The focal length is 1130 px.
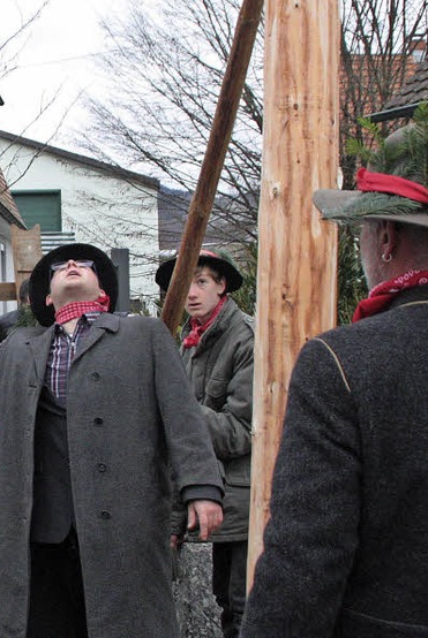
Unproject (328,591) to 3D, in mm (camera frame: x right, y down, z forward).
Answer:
(188, 451, 1882)

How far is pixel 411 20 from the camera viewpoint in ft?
62.2

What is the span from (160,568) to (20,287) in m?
5.20

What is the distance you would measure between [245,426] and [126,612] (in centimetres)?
96

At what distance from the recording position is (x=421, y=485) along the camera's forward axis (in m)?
1.92

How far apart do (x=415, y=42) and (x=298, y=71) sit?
16.8m

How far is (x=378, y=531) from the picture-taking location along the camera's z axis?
193cm

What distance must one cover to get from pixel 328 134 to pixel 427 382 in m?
1.41

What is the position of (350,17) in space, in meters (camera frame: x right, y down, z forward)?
(2.30, -5.10, 19.12)

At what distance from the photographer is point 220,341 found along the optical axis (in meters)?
4.60

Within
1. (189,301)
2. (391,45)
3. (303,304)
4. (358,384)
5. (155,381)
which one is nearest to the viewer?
(358,384)

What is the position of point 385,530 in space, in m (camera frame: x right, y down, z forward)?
(0.29, 0.36, 1.93)

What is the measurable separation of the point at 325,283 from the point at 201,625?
8.42ft

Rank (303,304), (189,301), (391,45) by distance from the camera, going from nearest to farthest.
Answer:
1. (303,304)
2. (189,301)
3. (391,45)

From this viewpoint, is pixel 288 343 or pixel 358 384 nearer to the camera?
pixel 358 384

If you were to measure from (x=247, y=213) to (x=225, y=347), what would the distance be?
52.6 feet

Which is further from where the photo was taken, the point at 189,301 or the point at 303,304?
the point at 189,301

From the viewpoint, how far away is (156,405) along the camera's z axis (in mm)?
3822

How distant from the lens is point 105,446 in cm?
372

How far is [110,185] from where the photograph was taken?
1225 inches

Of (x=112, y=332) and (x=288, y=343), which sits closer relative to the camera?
(x=288, y=343)

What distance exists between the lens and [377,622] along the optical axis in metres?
1.93

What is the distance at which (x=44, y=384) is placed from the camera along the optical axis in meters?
3.89
